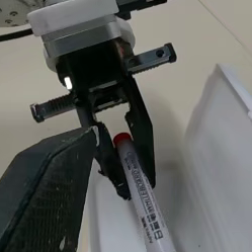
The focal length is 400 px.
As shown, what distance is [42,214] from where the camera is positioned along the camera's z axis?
0.242 feet

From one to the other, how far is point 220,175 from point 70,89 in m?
0.127

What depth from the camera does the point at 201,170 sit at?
13.14 inches

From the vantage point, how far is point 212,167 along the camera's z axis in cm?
31.1

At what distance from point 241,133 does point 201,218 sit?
0.262ft

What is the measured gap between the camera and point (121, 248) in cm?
29.6

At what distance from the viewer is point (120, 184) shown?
0.280 m

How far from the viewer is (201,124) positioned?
1.103 ft

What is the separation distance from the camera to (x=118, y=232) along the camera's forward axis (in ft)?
1.008

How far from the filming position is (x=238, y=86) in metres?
0.270

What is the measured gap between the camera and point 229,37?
560mm

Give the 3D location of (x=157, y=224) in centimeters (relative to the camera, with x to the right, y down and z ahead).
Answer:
(2.0, 6.0, 25.0)

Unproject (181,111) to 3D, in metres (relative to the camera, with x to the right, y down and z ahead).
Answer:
(0.060, -0.015, 0.424)

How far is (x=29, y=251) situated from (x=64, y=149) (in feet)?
0.075

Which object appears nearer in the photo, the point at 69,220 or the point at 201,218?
the point at 69,220

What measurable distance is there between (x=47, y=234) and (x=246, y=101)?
0.202m

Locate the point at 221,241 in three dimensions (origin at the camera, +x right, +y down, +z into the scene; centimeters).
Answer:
(6.9, 8.4, 28.6)

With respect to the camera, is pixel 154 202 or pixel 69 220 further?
pixel 154 202

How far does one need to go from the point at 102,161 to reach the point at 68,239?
0.188 metres
